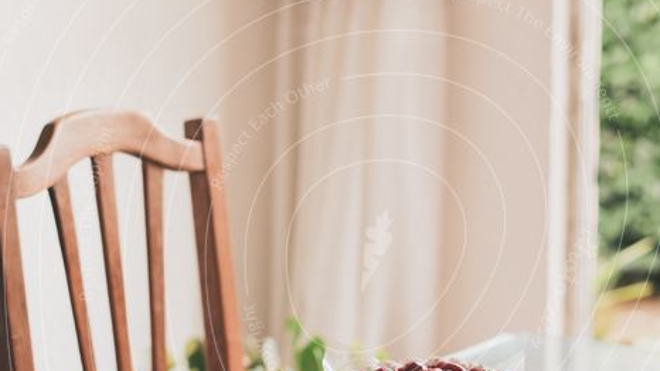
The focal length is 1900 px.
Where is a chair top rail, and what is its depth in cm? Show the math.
Location: (101, 142)
Endpoints: (13, 170), (198, 140)
Span in pixels = sqrt((198 - 13)**2 + (170 - 140)**2) = 187 px
Actual span ~ 27.0 cm
Distance = focal length * actual span / span in pixels = 1900 * 27.0 / 187 = 274.3 cm
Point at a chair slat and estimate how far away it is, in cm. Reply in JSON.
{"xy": [118, 313], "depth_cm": 272.9}
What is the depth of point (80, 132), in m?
2.70
